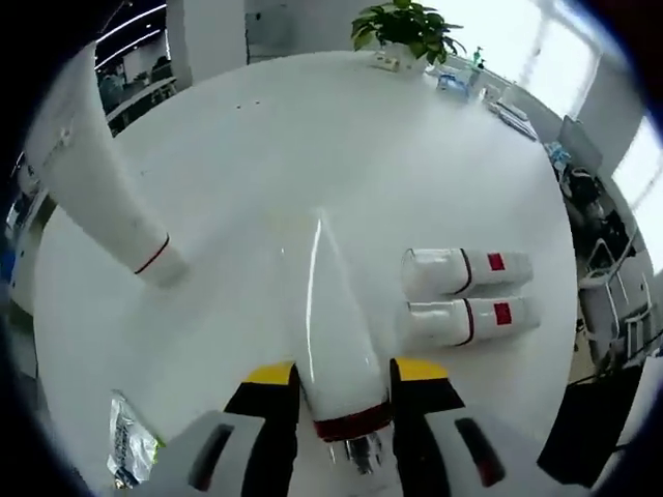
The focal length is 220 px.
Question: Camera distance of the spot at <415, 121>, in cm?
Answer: Estimated at 29.0 centimetres.

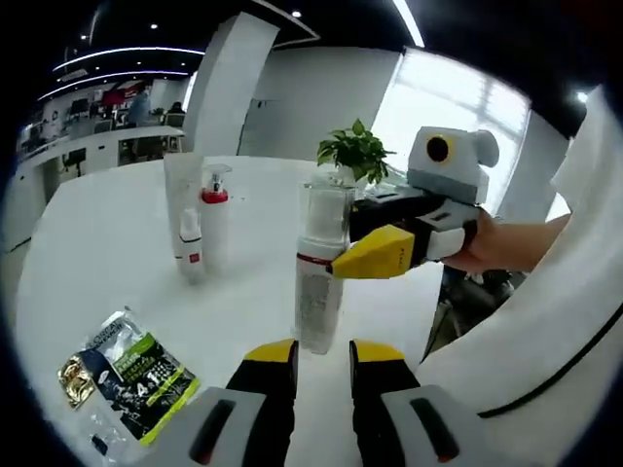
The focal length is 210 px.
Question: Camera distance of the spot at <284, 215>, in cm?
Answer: Estimated at 56.5 centimetres.

